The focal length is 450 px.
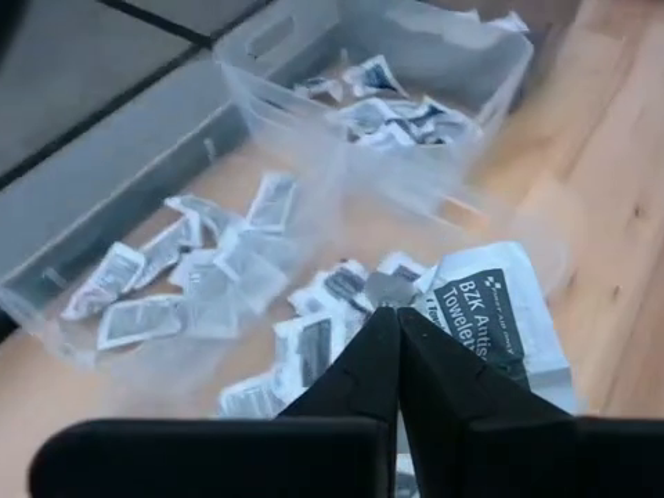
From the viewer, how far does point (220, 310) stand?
286mm

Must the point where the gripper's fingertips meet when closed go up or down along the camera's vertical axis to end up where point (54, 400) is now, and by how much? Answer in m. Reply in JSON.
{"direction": "down", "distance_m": 0.069}

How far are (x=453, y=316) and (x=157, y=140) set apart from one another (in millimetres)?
281

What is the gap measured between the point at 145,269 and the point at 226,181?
0.093 m

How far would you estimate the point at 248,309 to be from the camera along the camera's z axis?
0.947 ft

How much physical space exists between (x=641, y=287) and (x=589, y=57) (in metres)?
0.259

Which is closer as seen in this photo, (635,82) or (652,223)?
(652,223)

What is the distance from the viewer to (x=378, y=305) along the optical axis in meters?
0.276

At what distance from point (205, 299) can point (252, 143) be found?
0.153 meters

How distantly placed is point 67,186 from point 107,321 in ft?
0.297

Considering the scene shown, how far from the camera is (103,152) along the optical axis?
30.3 cm

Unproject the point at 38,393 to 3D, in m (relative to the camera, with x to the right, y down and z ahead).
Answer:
(-0.174, 0.086, 0.273)

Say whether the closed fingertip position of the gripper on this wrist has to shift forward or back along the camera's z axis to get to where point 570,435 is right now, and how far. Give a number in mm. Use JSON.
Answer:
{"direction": "back", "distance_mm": 74}

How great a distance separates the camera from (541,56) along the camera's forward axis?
1.194ft

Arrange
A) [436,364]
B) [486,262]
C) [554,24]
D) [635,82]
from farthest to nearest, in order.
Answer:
[635,82] → [554,24] → [486,262] → [436,364]

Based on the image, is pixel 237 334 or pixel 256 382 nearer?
pixel 256 382

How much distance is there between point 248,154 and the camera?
0.375 meters

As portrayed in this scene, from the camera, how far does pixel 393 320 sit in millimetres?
97

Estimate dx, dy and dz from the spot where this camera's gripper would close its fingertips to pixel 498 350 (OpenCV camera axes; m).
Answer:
(0.027, 0.006, 0.004)

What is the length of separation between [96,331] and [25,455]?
7.5 centimetres

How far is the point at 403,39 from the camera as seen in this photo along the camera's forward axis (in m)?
0.377

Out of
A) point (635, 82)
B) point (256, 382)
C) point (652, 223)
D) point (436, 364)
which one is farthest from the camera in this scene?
point (635, 82)

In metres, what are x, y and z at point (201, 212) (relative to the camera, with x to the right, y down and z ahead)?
(-0.095, -0.027, 0.334)

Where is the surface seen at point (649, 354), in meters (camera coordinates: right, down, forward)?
(0.189, 0.063, 0.253)

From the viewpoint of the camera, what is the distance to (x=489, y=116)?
0.291 metres

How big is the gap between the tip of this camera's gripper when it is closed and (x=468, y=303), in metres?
0.022
